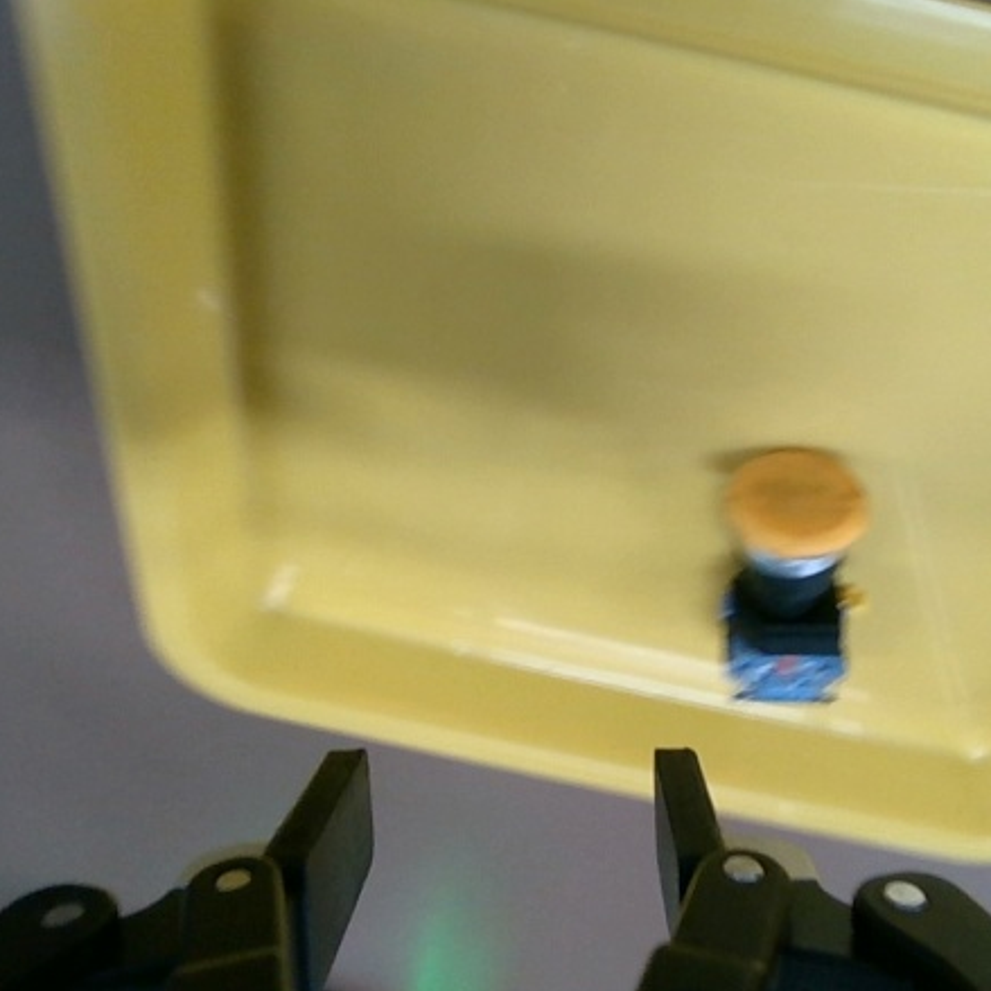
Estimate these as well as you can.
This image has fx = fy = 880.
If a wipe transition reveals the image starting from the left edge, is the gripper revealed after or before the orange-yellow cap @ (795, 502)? before
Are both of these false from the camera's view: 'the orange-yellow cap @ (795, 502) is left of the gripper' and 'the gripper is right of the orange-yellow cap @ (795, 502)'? yes
